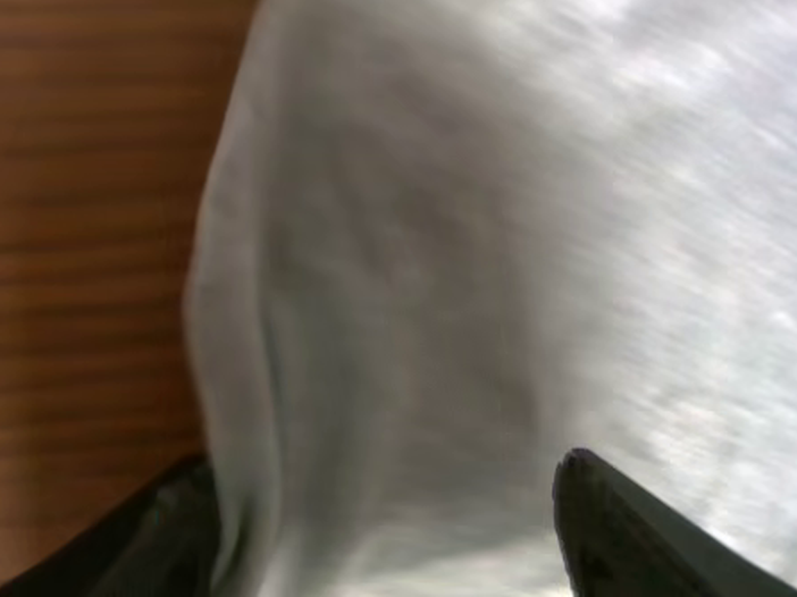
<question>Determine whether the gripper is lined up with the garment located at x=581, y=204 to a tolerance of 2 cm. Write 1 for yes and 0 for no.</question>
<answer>0</answer>
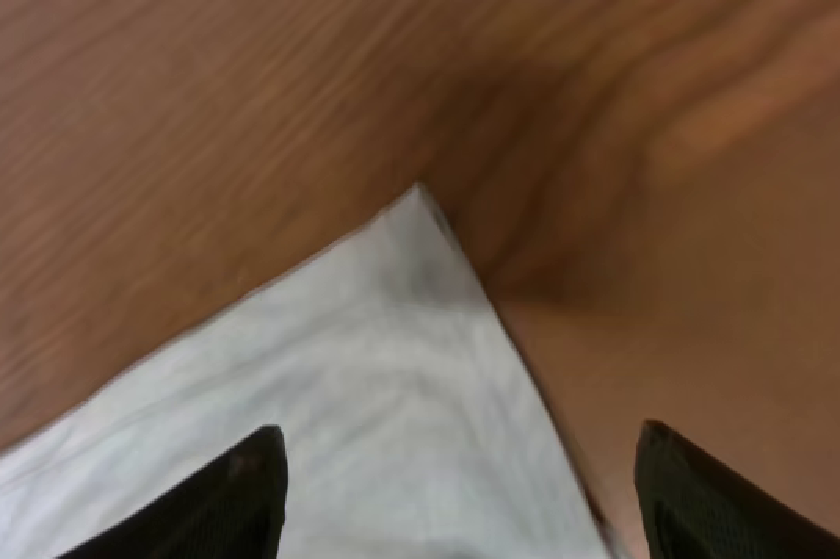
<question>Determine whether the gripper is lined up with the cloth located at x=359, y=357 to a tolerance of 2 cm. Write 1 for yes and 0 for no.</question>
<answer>0</answer>
